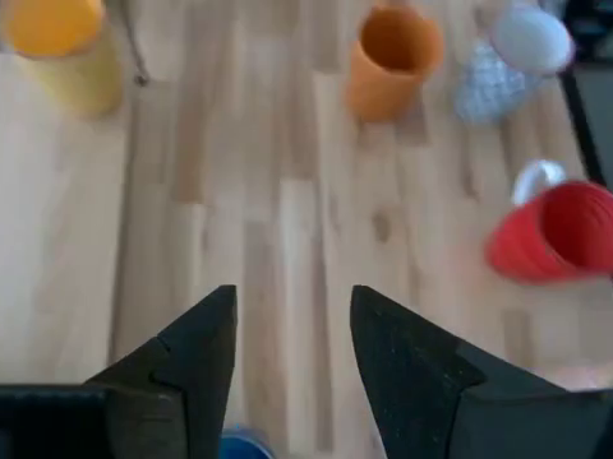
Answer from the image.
**How far apart sideways are the gripper tips and the handle @ (544, 170), and in what direction in inches?**
10.5 in right.

**Relative to my gripper, is the mug @ (567, 236) on the left or the right?**
Right.

**How far is the handle @ (544, 170) in front of your fingers, counting only the direction they point in inches?**
11.9 in.

